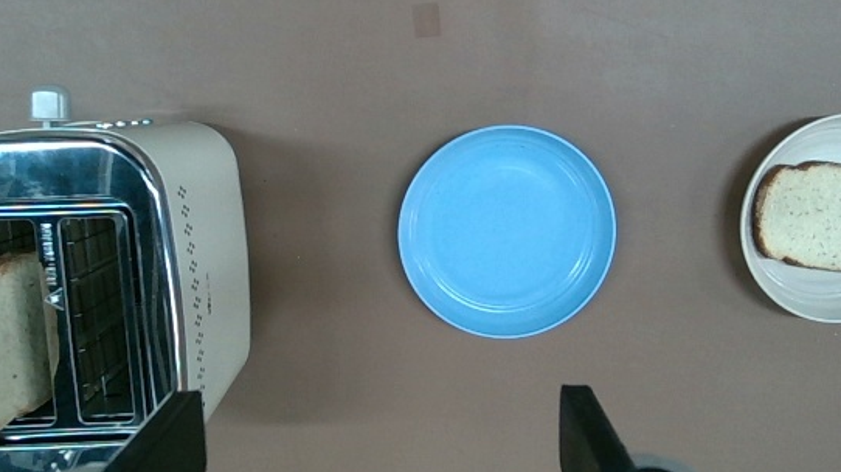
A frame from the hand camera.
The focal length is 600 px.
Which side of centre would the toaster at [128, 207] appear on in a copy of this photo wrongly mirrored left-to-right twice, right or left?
left
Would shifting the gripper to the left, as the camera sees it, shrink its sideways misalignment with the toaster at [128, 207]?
yes
